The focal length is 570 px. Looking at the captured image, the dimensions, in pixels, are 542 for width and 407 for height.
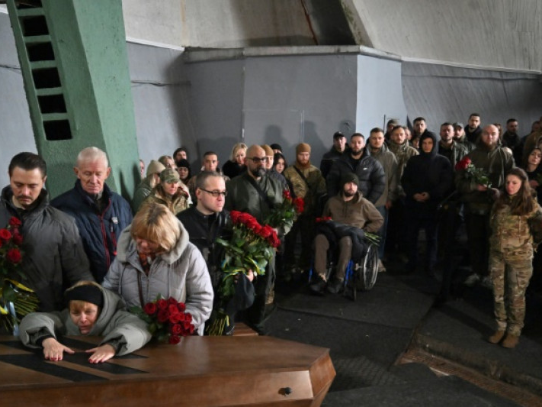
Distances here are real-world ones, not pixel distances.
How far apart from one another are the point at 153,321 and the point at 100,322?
0.89 feet

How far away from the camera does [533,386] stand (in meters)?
4.62

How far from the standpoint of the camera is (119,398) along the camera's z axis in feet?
7.80

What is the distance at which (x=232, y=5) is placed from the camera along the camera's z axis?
33.6 ft

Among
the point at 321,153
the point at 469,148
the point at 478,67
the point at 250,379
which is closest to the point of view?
the point at 250,379

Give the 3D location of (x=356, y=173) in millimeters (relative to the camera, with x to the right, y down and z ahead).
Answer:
(997, -349, 6771)

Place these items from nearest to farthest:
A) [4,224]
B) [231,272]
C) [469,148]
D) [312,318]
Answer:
[4,224], [231,272], [312,318], [469,148]

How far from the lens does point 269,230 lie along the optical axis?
430 cm

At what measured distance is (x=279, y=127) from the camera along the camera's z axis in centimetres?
965

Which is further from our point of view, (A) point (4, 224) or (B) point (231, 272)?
(B) point (231, 272)

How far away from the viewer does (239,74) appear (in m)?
9.65

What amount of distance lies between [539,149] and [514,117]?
8122 millimetres

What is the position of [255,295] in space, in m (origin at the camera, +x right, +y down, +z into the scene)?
(-0.14, 0.82, 5.09)

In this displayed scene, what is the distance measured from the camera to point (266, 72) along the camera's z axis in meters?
9.58

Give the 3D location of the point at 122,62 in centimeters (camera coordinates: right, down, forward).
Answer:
(-150, -142, 571)

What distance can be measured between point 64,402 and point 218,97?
26.3 ft

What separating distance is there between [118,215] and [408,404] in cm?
229

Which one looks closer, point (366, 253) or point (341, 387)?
point (341, 387)

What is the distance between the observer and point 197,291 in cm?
323

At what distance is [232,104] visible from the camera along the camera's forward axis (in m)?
9.77

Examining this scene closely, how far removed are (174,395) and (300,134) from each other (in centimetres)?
746

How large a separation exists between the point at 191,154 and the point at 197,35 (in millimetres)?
2091

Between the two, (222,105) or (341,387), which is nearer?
(341,387)
